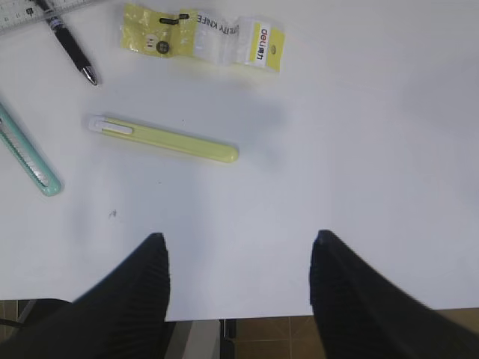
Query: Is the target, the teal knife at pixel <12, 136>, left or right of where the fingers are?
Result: I'd say left.
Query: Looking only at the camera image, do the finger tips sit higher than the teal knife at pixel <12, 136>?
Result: No.
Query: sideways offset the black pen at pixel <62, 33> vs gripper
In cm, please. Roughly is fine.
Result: Should be 14 centimetres left.
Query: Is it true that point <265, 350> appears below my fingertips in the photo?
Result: Yes.
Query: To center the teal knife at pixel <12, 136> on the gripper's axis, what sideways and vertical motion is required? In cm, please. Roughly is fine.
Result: Move the gripper 19 centimetres left and 4 centimetres down.
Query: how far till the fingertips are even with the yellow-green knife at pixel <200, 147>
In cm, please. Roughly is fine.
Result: About 20 centimetres along the axis.
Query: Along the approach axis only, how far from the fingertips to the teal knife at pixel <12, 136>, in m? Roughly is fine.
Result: 0.20 metres.
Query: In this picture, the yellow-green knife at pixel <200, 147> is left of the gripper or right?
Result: Confirmed: left.
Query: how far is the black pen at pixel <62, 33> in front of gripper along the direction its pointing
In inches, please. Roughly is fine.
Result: Approximately 9 inches.
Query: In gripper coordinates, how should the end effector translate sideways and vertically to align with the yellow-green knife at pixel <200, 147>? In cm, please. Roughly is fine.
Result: Move 3 centimetres left and 4 centimetres down.
